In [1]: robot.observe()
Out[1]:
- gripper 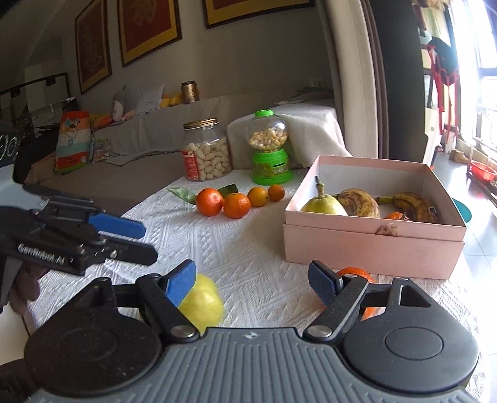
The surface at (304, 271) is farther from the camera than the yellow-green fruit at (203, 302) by 0.087 m.
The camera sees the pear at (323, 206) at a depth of 0.238 m.
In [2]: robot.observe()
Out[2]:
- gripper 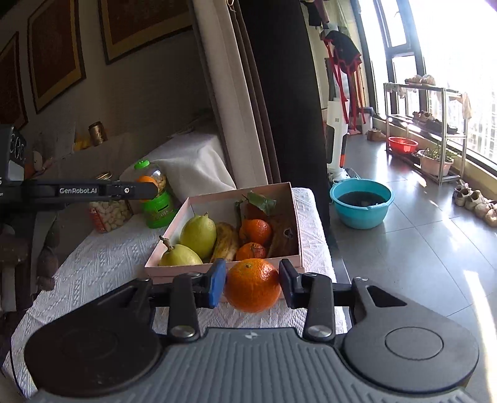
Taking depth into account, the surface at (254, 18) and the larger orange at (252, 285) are 1.042 m apart.
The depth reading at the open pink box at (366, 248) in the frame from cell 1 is 0.210 m.
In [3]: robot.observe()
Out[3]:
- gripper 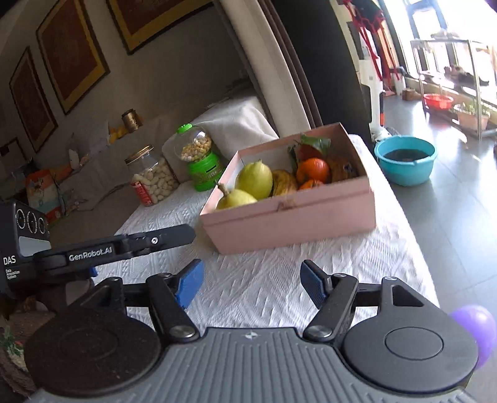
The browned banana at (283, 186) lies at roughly 0.331 m from the camera.
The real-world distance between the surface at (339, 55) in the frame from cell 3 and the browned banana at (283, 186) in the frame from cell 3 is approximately 0.829 m.
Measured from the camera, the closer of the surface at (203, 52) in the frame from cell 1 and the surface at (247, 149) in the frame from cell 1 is the surface at (247, 149) in the frame from cell 1.
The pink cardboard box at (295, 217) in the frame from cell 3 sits 0.246 m from the camera.
